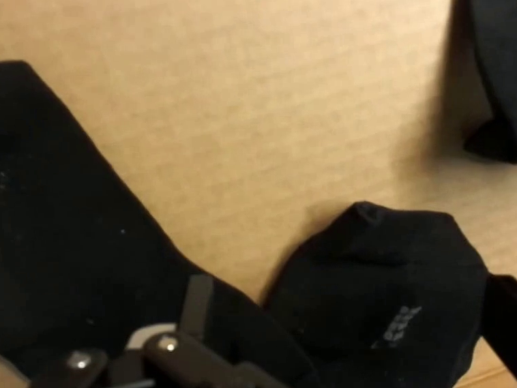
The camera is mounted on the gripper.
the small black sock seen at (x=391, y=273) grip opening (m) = 0.08
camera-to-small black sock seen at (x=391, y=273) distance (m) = 0.20
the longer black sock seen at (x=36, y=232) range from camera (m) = 0.18
